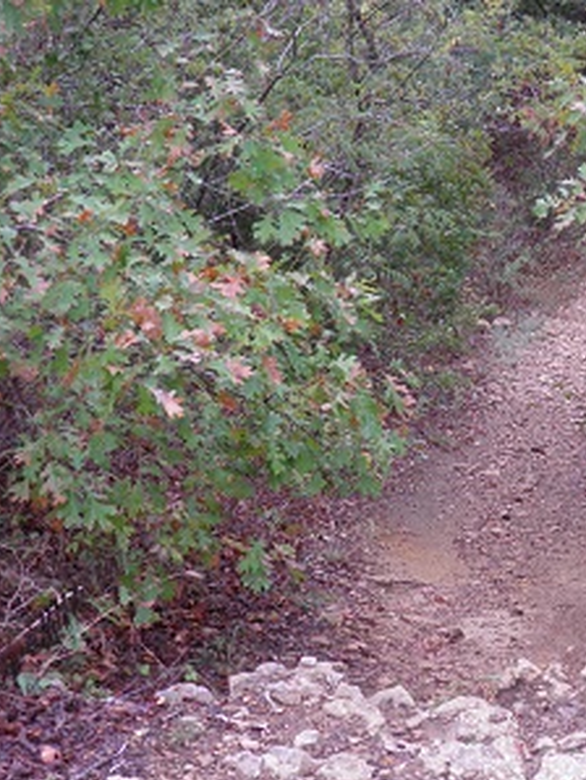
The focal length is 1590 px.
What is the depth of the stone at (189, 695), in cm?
421.3
